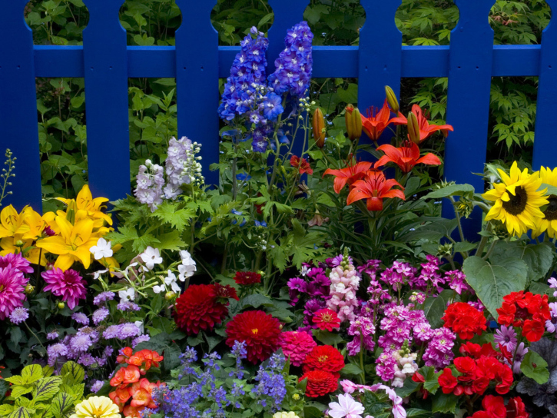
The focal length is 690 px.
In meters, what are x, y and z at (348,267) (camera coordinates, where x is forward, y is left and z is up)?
(2.43, -0.25, -0.20)

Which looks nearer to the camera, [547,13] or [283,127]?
[283,127]

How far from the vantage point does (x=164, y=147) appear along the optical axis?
10.8 ft

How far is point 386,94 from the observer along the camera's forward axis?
290 centimetres

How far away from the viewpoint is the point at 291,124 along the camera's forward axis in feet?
9.36

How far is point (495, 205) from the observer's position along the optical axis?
2.42 m

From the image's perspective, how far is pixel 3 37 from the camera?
9.29ft

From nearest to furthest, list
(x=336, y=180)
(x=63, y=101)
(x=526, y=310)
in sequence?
(x=526, y=310) → (x=336, y=180) → (x=63, y=101)

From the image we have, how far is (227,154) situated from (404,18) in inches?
71.9

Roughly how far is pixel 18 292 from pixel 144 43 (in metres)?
1.89

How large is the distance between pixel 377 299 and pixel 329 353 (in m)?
0.37

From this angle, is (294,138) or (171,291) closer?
(171,291)

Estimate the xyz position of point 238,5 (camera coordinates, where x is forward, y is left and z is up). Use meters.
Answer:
(4.04, 0.23, 1.19)

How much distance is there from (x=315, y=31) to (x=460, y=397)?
97.2 inches

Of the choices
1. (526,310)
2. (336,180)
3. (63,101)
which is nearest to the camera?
(526,310)

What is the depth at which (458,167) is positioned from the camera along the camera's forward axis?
9.85ft

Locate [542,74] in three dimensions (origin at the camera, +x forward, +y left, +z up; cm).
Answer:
(290, -112, 57)

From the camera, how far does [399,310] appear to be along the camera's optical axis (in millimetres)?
2323

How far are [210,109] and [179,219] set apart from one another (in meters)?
0.68

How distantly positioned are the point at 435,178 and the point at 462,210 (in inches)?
51.4

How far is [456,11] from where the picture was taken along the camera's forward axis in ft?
12.4

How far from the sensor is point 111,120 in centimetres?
292

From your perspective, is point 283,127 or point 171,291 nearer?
point 171,291
